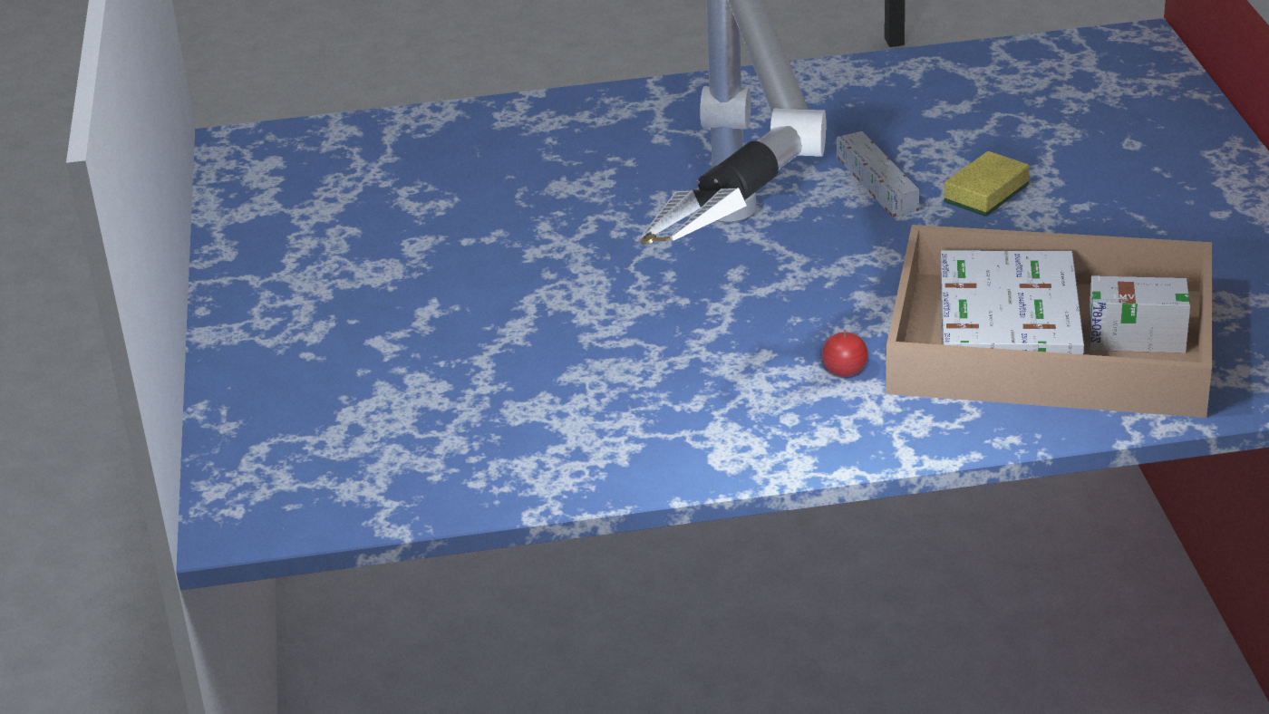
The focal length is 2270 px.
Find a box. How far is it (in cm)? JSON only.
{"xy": [1138, 313], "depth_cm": 291.9}
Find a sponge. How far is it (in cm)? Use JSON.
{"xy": [986, 183], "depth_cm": 327.1}
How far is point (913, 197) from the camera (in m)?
3.268
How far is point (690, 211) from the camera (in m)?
2.811
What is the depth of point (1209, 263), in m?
2.985
